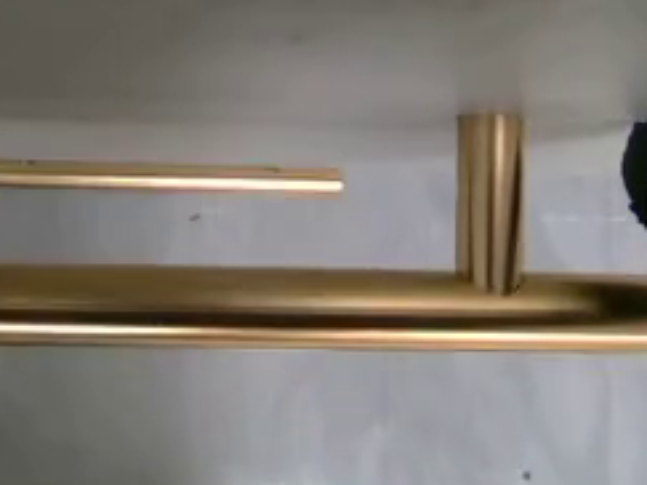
I want to know how far the spot at 422,243 is from the camera.
[1] 27.2 cm [2] 14.3 cm [3] 51.5 cm [4] 7.6 cm
3
What depth does the camera see the spot at 65,401 at?
[1] 92.3 cm [2] 50.2 cm
2
Distance between the spot at 422,243 and the spot at 153,398 please
[1] 30.9 cm [2] 52.8 cm [3] 18.0 cm [4] 10.5 cm
3
